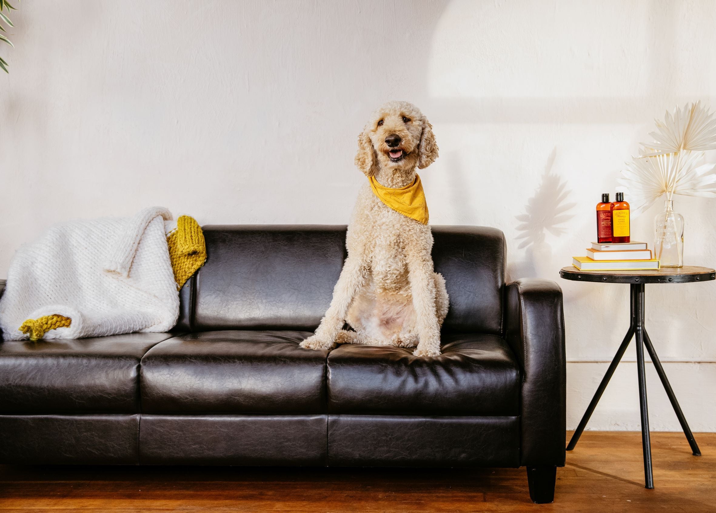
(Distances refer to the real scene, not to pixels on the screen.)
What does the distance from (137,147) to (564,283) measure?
226cm

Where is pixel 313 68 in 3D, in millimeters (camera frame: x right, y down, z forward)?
(-223, -945, 2709)

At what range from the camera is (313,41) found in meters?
2.70

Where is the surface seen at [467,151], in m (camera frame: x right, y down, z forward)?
(0.55, -0.52, 2.68)

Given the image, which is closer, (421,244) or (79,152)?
(421,244)

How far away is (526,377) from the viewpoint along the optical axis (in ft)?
5.60

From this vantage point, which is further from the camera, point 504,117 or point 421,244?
point 504,117

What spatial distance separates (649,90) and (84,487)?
9.55ft

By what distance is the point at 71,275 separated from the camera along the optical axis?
7.52ft

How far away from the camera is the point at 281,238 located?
2.40 m

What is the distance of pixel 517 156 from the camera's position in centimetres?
266

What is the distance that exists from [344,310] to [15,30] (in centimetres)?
229

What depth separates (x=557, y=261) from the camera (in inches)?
105

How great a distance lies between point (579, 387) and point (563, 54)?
1.61m

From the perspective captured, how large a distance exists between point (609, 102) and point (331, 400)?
1.98m

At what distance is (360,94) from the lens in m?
2.70

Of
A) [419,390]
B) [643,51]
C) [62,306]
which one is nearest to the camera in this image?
[419,390]

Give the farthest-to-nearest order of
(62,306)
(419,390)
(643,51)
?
1. (643,51)
2. (62,306)
3. (419,390)

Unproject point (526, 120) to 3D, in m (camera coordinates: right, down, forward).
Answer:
(0.83, -0.67, 2.65)

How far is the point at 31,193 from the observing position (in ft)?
9.14

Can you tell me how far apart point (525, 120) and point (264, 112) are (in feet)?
4.26

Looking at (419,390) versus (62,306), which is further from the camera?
(62,306)

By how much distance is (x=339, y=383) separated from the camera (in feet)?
5.62
